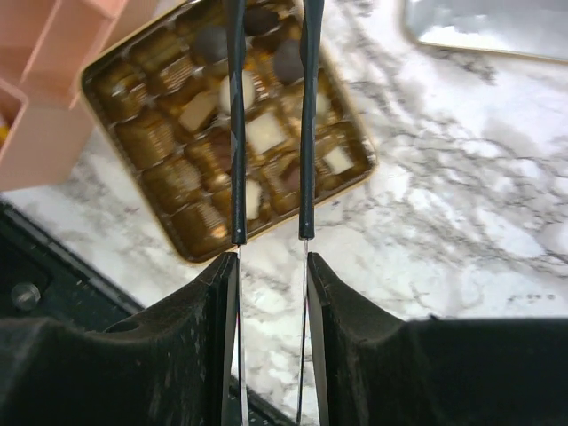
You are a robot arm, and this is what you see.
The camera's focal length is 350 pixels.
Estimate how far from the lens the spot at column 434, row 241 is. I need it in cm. 32.7 cm
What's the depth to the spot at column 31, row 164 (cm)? 28.0 cm
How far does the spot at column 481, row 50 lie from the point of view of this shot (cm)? 28.9 cm
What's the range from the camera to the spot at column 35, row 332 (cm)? 3.4 cm
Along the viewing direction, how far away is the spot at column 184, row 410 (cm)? 7.1 cm
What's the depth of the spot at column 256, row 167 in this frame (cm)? 29.5 cm
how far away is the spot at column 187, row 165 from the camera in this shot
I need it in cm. 31.3 cm
